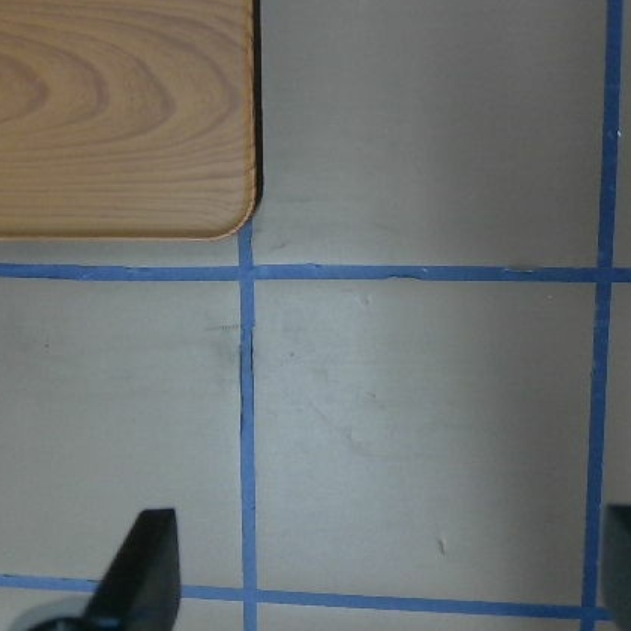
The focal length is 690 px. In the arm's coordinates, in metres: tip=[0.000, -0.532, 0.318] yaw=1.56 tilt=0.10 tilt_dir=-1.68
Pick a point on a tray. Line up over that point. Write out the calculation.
Tray: pixel (51, 63)
Spot straight below the gripper: (397, 311)
Offset right in the picture ≈ -0.238 m
Offset up in the picture ≈ 0.172 m
Picture right, in the arm's axes = (cos(yaw), sin(yaw)) = (cos(1.56), sin(1.56)) = (0.011, 1.000)
Picture up, in the arm's axes = (-sin(yaw), cos(yaw)) = (-1.000, 0.011)
Move = offset right * picture right + offset up * picture up = -0.238 * (0.011, 1.000) + 0.172 * (-1.000, 0.011) = (-0.175, -0.236) m
New position = tip + move = (0.000, -0.532) + (-0.175, -0.236) = (-0.175, -0.768) m
Length of the move = sqrt((-0.175)^2 + (-0.236)^2) = 0.294 m
Lined up before the move (within 0.02 m)? 0.294 >= 0.02, so no
